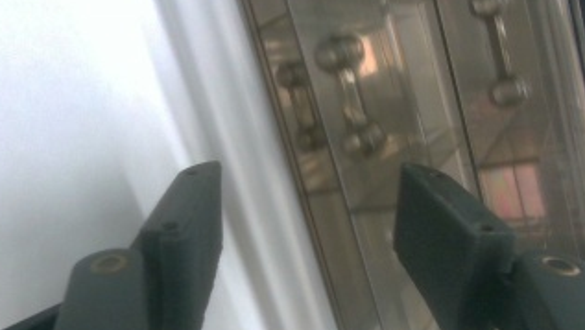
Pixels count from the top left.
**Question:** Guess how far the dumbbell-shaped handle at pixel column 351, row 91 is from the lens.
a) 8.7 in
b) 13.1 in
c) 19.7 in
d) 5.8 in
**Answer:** d

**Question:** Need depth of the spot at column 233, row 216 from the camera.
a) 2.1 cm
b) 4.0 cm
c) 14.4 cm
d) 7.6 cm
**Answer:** c

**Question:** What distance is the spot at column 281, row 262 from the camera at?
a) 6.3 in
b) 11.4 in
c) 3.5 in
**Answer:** a

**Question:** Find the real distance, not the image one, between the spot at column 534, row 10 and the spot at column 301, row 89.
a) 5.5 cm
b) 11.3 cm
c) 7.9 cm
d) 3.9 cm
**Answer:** c

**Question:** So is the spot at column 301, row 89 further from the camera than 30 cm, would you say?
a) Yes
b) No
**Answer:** b

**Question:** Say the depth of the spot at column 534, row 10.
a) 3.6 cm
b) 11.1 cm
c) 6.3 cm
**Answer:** b

